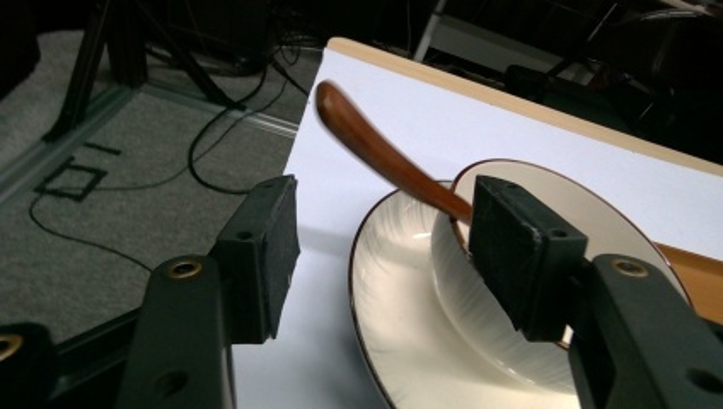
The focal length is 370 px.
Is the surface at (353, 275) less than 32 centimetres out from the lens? yes
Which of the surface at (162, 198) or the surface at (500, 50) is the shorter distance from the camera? the surface at (162, 198)
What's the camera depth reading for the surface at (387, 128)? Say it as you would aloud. thirty-two centimetres
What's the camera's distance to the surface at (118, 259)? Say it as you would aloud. eighty-four centimetres
